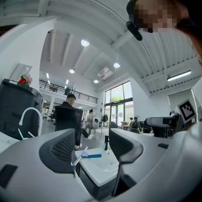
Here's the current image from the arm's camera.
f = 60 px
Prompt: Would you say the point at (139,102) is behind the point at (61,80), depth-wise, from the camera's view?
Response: No

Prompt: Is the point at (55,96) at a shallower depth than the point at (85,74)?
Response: Yes

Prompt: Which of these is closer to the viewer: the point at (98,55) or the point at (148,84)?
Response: The point at (148,84)

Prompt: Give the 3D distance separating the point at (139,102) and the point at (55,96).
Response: 7.60 m

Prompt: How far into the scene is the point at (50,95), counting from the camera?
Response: 4.78 m

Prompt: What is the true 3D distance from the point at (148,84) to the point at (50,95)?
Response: 7.85 m

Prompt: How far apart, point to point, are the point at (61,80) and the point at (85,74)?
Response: 2.95 m

